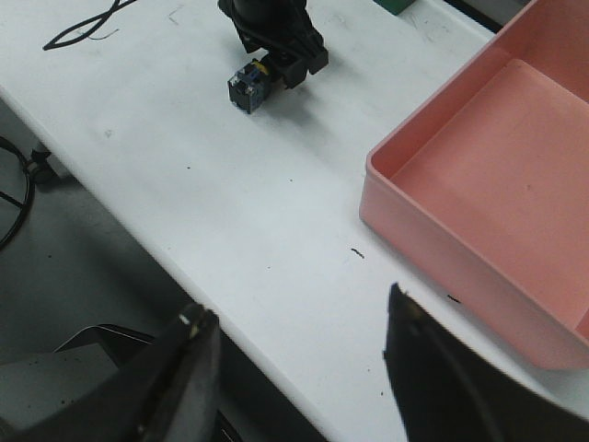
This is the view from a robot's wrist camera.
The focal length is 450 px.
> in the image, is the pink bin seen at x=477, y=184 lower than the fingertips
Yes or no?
No.
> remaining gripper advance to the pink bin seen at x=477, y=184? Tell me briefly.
About 35 centimetres along the axis.
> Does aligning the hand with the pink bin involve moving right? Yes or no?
Yes.
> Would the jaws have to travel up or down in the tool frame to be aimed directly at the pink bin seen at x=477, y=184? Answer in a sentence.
The gripper should go down.
